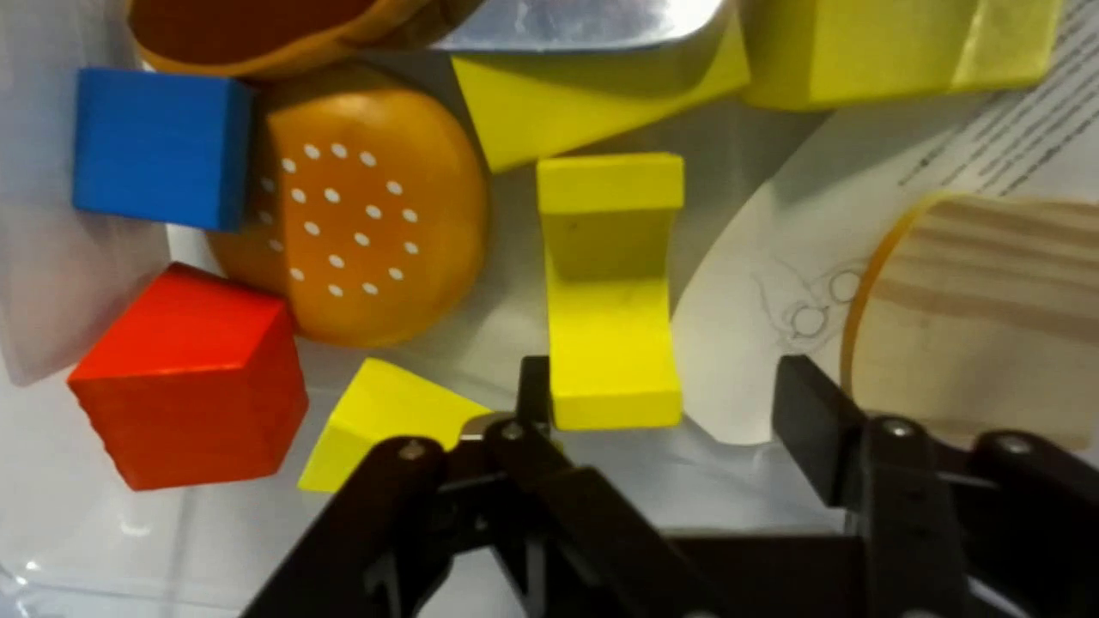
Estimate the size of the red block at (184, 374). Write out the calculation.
Actual span ≈ 5.2 cm
Edges: (164, 273), (206, 483)
Span in the image = √((206 − 164)² + (483 − 273)²) = 214 px
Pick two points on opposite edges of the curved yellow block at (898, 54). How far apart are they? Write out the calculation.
Actual span ≈ 6.3 cm
Edges: (749, 54), (1049, 54)
Span in the image = 1049 − 749 = 300 px
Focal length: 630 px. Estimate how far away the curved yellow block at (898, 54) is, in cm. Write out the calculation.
Distance from the camera = focal length × actual span ÷ span in the image = 630 × 6.3 ÷ 300 = 13.2 cm
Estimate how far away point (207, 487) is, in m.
0.223
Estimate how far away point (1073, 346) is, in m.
0.155
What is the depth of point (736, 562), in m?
0.089
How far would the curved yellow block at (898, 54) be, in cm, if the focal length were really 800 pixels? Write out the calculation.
Distance from the camera = focal length × actual span ÷ span in the image = 800 × 6.3 ÷ 300 = 16.8 cm
